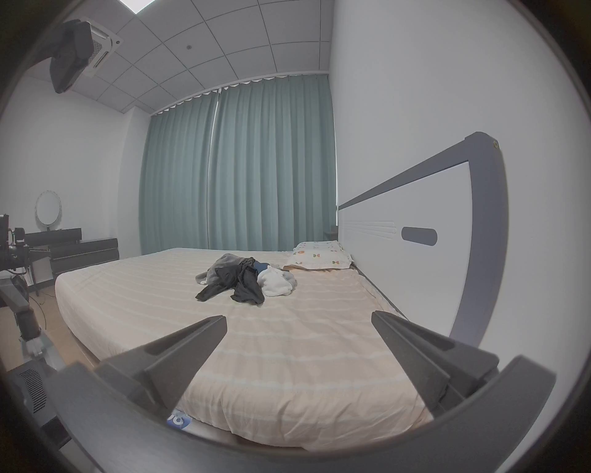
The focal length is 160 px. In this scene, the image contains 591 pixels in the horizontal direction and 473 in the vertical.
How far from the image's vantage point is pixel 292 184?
1.89 metres

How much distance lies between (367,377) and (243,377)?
0.24m

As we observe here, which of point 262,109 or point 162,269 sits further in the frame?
point 262,109

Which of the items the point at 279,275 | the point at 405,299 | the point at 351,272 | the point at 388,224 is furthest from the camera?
the point at 351,272

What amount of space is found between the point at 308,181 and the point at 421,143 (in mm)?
1642

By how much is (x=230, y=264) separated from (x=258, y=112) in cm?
212.3

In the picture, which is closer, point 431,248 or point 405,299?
point 431,248

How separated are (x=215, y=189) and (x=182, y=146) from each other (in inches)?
40.58

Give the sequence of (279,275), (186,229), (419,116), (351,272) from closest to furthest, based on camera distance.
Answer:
1. (419,116)
2. (279,275)
3. (351,272)
4. (186,229)

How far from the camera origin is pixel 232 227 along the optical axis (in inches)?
78.82

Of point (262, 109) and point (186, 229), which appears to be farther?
point (186, 229)

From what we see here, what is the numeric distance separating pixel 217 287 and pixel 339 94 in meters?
1.94

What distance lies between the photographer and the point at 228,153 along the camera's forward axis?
6.265ft

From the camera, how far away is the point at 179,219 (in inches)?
81.72

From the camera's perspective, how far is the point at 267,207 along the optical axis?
1.94 m

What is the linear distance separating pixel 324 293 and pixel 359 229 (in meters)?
0.43

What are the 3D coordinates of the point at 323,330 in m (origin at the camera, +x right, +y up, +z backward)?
(0.079, -0.261, -0.404)

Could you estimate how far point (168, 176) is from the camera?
203.7cm

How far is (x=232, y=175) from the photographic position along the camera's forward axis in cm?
193.5

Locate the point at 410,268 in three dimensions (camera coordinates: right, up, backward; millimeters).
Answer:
(323, -86, -380)

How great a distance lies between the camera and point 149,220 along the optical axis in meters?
2.16

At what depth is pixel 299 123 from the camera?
5.896 feet

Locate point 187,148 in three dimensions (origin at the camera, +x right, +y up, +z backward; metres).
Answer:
(-1.640, 1.347, -1.957)
